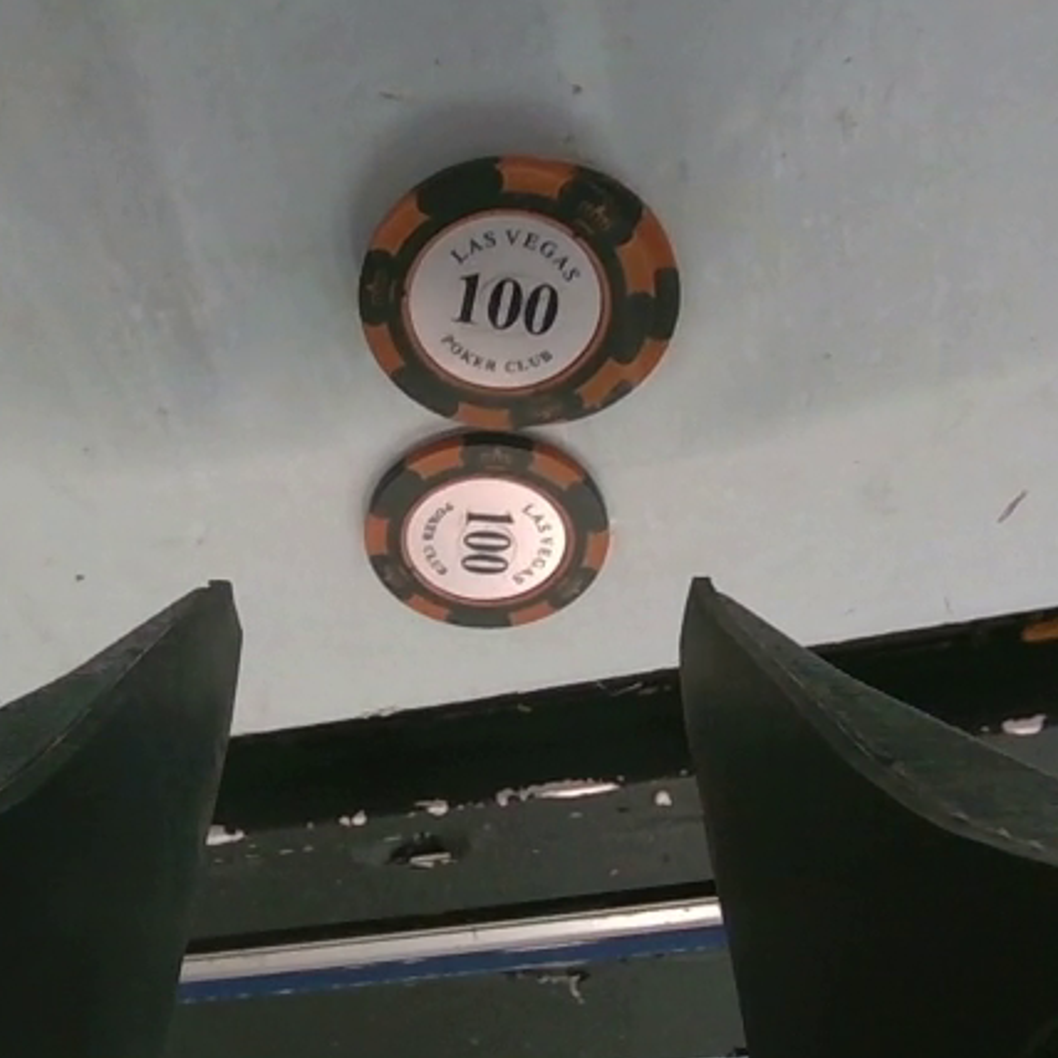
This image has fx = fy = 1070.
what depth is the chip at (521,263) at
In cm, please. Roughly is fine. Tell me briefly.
The chip at (521,263) lies at roughly 14cm from the camera.
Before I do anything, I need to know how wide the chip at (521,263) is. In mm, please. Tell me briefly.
Width-wise, the chip at (521,263) comes in at 43mm.
